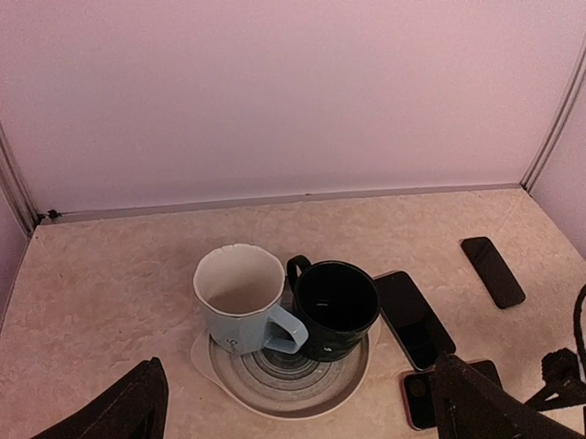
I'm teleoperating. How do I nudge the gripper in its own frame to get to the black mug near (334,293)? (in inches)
Right by 1.8 in / down by 5.8 in / forward by 8.9 in

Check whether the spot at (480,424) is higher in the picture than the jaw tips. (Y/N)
N

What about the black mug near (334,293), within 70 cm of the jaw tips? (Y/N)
Y

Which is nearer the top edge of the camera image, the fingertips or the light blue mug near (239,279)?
The light blue mug near (239,279)

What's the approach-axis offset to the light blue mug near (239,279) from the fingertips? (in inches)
About 8.1 in

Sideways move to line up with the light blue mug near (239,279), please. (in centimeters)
Left by 5.6 cm

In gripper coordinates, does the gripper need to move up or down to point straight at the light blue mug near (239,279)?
Down

